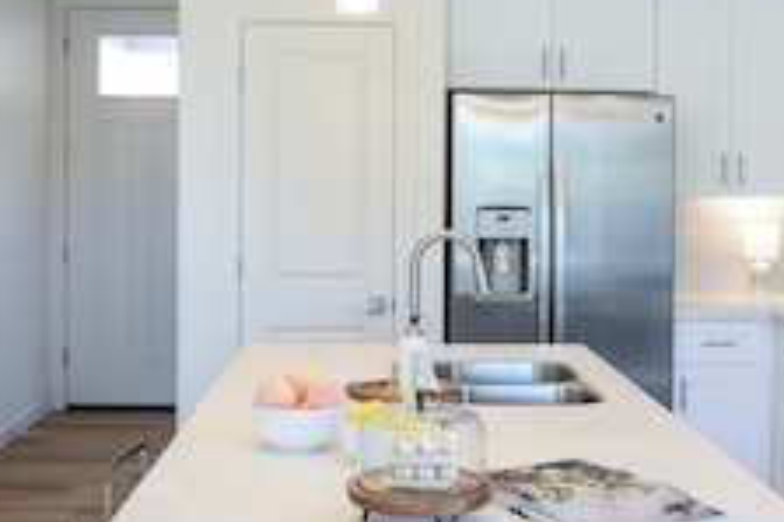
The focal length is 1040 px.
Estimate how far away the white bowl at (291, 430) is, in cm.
202.1
